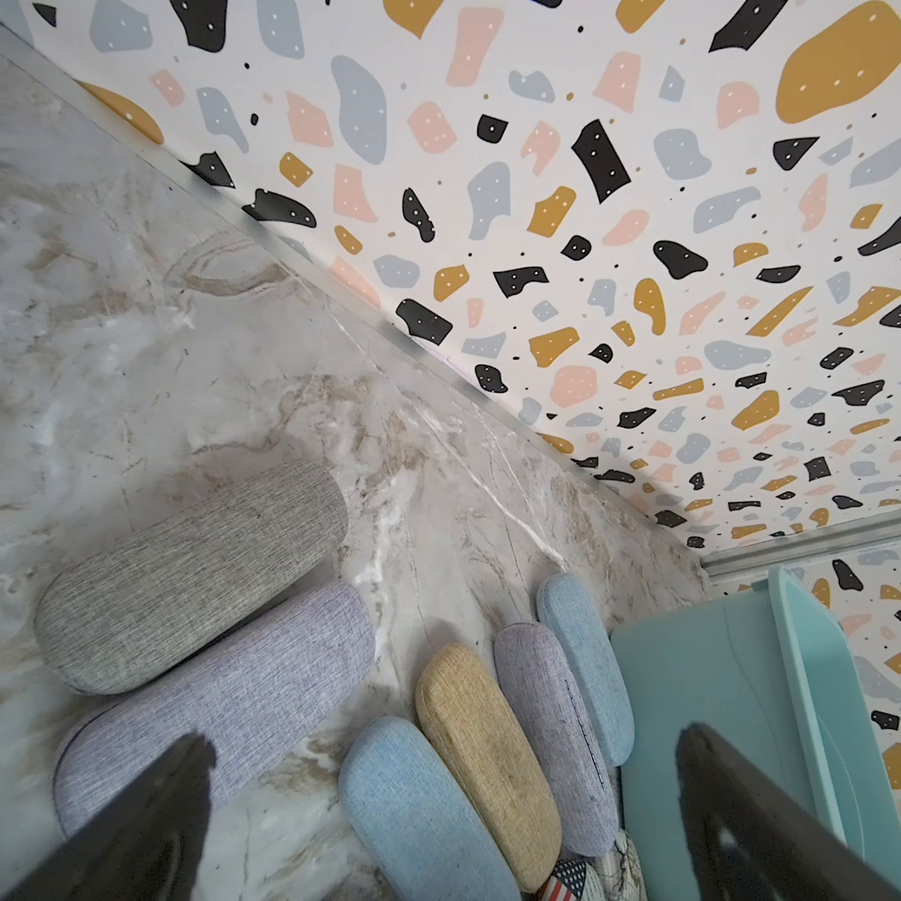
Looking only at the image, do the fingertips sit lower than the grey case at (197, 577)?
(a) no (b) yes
(b) yes
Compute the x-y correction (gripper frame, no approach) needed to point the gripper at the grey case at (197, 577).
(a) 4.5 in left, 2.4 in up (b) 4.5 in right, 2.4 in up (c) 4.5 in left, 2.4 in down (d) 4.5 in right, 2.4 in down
(c) 4.5 in left, 2.4 in down
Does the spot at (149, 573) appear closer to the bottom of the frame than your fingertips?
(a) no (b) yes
(a) no
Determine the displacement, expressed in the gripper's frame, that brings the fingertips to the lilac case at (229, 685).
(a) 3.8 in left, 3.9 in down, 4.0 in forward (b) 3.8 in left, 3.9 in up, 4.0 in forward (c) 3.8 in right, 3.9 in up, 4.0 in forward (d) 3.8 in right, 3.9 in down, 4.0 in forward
(a) 3.8 in left, 3.9 in down, 4.0 in forward
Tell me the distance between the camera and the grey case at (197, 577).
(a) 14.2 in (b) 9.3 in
(b) 9.3 in
